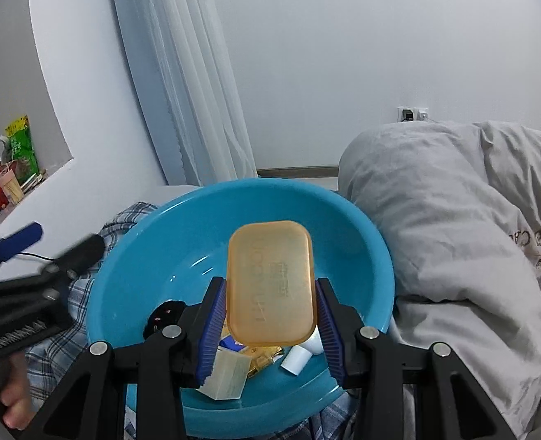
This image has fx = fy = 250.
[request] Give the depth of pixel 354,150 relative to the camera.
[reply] 40.5 centimeters.
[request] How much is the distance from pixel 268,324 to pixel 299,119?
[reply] 126.8 centimeters.
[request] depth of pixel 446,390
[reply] 4.4 centimeters.
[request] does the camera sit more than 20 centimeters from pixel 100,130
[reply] Yes.
